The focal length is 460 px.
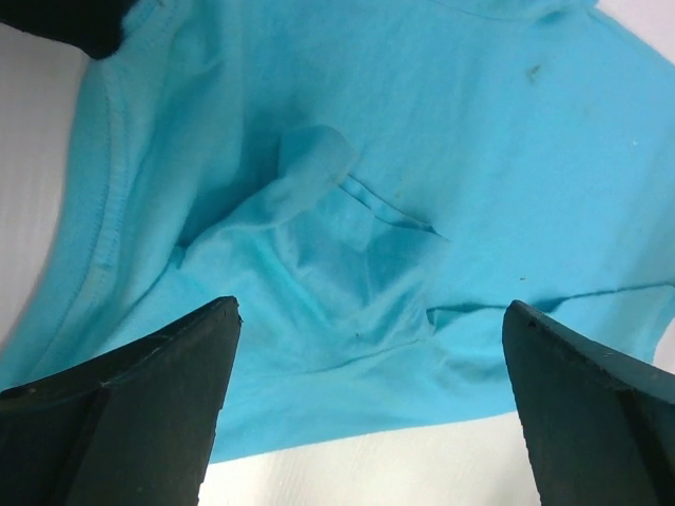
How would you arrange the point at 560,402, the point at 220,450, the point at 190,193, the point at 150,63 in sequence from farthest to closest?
the point at 220,450 → the point at 190,193 → the point at 150,63 → the point at 560,402

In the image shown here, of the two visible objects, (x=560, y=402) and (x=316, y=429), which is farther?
(x=316, y=429)

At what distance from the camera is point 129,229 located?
0.205 metres

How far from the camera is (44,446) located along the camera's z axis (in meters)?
0.066

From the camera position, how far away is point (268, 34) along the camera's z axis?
0.652 ft

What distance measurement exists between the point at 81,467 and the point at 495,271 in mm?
303

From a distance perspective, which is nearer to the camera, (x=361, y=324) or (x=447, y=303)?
(x=361, y=324)

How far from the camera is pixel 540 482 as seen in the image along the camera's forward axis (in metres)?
0.113

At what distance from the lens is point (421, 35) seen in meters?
0.230

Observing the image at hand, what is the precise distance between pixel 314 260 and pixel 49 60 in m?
0.141

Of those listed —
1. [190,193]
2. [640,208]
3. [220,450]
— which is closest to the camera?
[190,193]

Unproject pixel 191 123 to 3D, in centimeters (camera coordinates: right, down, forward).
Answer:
(-6.2, -5.5, 19.9)

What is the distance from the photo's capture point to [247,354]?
25.9 cm

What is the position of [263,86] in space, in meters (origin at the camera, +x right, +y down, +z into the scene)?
(-0.033, -0.075, 0.206)

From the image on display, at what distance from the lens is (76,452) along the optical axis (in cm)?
7.2

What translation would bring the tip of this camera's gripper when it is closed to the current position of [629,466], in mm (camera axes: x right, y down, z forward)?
(39, 17, -76)

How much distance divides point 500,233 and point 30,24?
27.8 centimetres

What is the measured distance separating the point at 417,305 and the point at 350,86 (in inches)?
5.70

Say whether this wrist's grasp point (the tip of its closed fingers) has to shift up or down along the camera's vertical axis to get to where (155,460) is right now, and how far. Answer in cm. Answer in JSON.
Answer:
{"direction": "down", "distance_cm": 2.4}

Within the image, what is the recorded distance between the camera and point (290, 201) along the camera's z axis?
0.227 metres

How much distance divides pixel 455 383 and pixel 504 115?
0.211 meters

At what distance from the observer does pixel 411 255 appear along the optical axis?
277 millimetres

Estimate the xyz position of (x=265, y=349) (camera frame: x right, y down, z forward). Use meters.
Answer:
(-0.041, 0.055, 0.264)

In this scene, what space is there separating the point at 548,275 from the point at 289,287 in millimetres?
230

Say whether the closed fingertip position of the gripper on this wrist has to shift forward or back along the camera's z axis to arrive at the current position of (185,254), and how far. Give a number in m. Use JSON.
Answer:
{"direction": "forward", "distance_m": 0.071}

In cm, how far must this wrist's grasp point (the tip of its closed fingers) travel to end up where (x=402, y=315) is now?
15.0

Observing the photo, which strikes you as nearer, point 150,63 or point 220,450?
point 150,63
